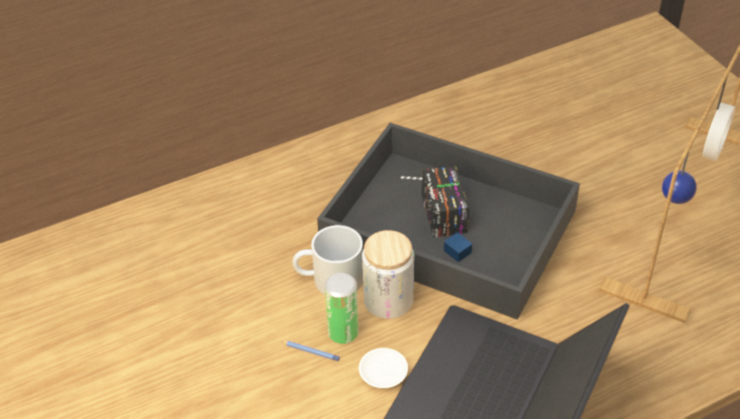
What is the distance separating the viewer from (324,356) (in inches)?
73.47

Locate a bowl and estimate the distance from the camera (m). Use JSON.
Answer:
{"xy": [383, 367], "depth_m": 1.848}

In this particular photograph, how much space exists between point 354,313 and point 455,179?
14.78 inches

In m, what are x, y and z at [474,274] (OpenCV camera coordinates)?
(0.181, 0.113, 1.898)

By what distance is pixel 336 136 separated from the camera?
7.453ft

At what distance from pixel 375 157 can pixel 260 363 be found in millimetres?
505

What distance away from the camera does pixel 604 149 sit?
2.228m

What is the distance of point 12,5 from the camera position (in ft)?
13.480

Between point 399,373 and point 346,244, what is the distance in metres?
0.274

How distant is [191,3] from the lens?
4095 mm

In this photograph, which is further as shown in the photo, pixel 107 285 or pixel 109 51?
pixel 109 51

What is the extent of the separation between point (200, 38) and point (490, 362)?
241.6 cm

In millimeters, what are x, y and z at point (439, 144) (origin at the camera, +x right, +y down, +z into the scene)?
(137, -128, 2148)

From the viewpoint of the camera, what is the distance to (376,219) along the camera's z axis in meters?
2.096

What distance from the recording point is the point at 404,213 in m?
2.106

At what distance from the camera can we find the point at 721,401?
1.800m

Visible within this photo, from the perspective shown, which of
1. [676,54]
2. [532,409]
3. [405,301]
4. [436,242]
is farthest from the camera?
[676,54]
